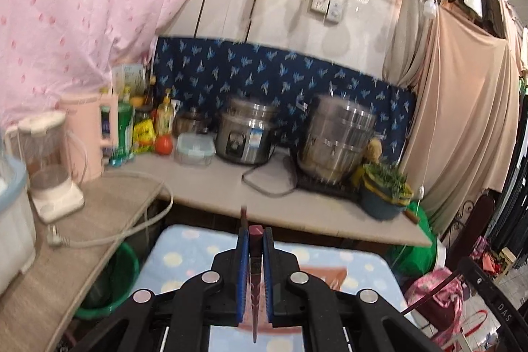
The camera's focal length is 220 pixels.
Hey, can you tell me whether the green bucket at column 116, row 285 is closer to the camera or farther from it than the rice cooker?
closer
Which side is the rice cooker on compared to the green bucket at column 116, row 285 in the image, right or left?
right
Is the rice cooker narrow enough for a 50 centimetres grip?
yes
The rice cooker stays where it is. Does the blue dotted cloth at column 189, row 259 need to move up or down in the image to get there?
up
The blue dotted cloth at column 189, row 259 needs to end up where the green bucket at column 116, row 285 is; how far left/right, up/down and forward/back should it go by the camera's axes? I need it in cm.
left 29.3, down 15.6, forward 6.9
